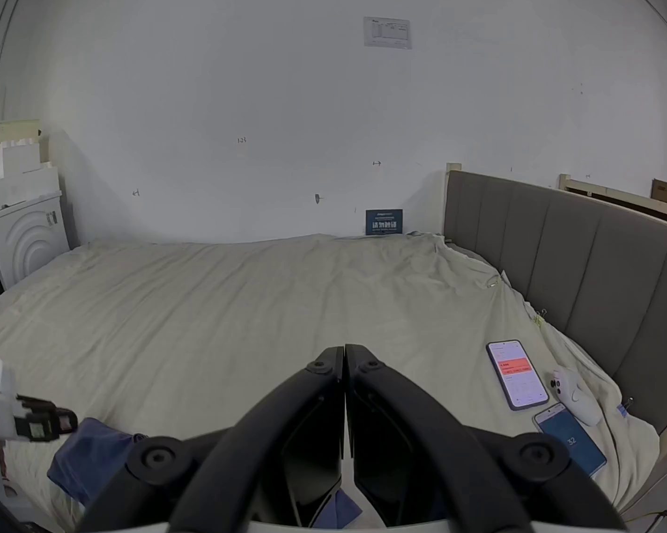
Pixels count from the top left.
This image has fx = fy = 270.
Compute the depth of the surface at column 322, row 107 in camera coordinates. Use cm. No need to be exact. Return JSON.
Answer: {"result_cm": 101}
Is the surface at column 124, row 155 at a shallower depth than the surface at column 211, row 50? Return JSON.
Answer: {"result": false}
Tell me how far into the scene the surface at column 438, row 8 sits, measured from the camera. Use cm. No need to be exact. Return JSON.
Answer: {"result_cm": 79}
